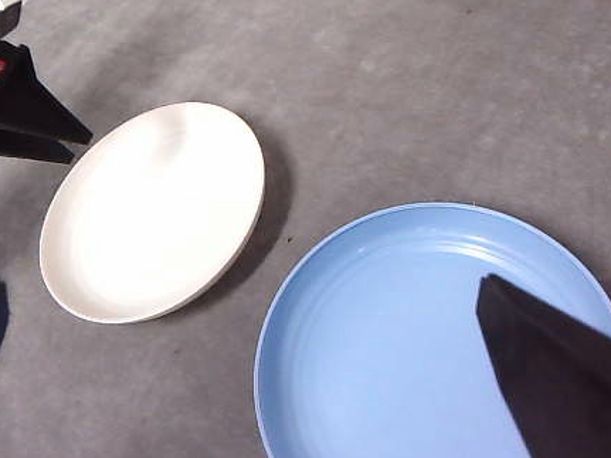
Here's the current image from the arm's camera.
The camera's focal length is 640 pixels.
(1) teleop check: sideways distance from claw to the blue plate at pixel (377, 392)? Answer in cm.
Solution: Right 7.7 centimeters.
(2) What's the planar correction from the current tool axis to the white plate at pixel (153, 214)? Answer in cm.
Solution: Left 7.2 centimeters, down 17.0 centimeters.
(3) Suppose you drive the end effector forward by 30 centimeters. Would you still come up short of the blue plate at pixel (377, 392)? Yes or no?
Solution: No.
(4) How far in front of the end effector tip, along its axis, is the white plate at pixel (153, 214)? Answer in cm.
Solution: 35.8 centimeters.
